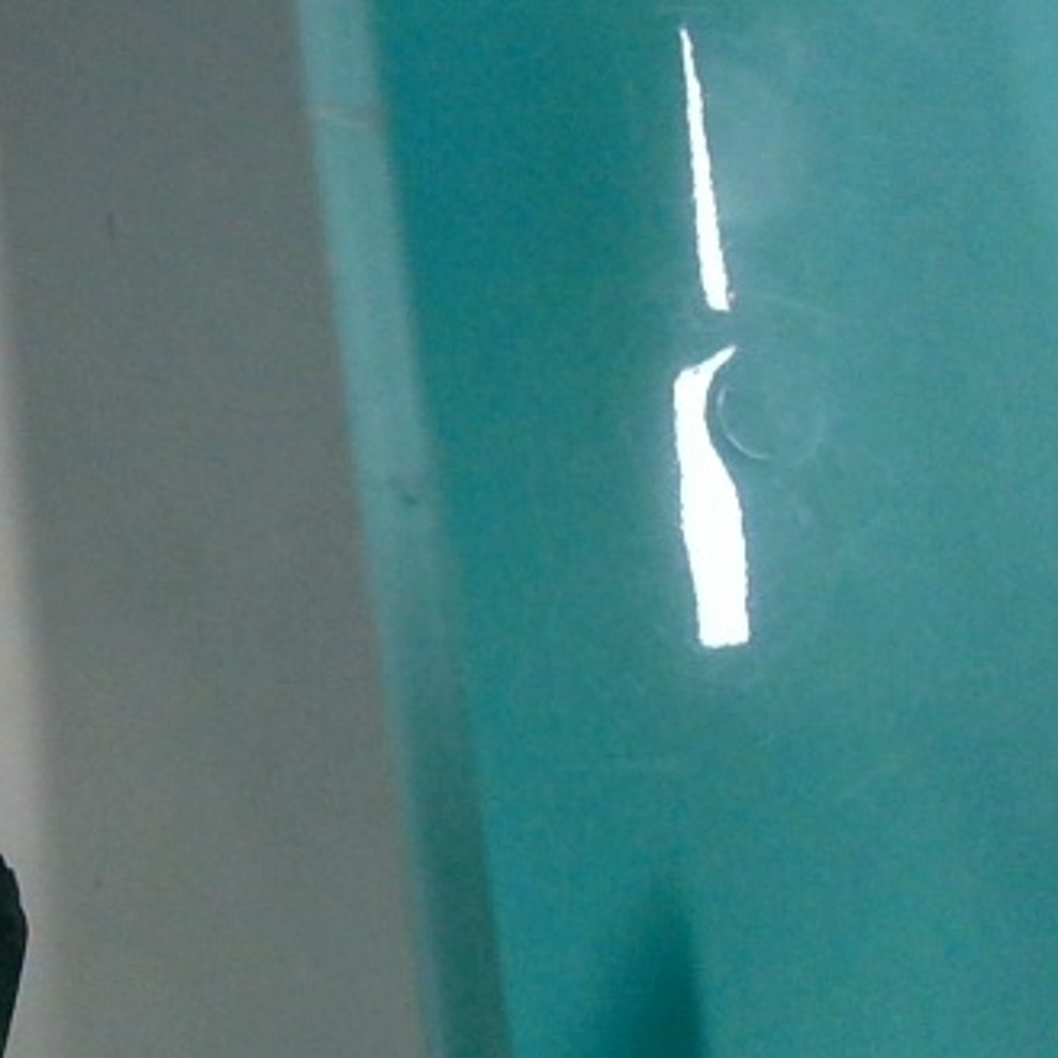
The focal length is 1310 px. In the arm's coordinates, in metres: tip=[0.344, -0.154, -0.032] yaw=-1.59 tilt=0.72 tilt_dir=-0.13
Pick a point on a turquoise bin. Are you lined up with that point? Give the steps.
Turquoise bin: at (898, 217)
Where the gripper would land, going straight down: (474, 869)
Gap right in the picture ≈ 0.059 m
Gap up in the picture ≈ 0.085 m
Picture right, in the arm's axes = (cos(yaw), sin(yaw)) = (cos(-1.59), sin(-1.59)) = (-0.019, -1.000)
Picture up, in the arm's axes = (-sin(yaw), cos(yaw)) = (1.000, -0.019)
Move = gap right · picture right + gap up · picture up = 0.059 · (-0.019, -1.000) + 0.085 · (1.000, -0.019) = (0.084, -0.061) m
Target = tip + move = (0.344, -0.154) + (0.084, -0.061) = (0.428, -0.215) m
Length of the move = √(0.084² + (-0.061)²) = 0.104 m
Lined up (within 0.02 m)? 0.104 ≥ 0.02, so no
